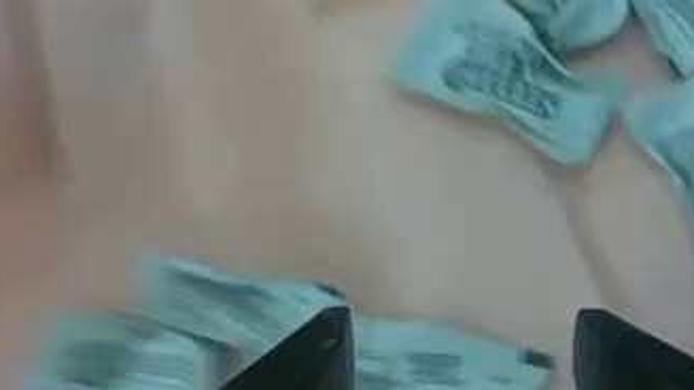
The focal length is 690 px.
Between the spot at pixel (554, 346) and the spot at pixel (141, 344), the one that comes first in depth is the spot at pixel (554, 346).
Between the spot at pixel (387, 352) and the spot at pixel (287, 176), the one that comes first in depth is the spot at pixel (387, 352).
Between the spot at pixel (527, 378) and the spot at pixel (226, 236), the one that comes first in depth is the spot at pixel (527, 378).
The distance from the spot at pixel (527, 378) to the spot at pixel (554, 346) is one centimetre.
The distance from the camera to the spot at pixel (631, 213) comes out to sixteen centimetres.
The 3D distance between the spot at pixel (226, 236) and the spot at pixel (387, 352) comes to six centimetres.
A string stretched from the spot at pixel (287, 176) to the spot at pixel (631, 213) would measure nine centimetres.
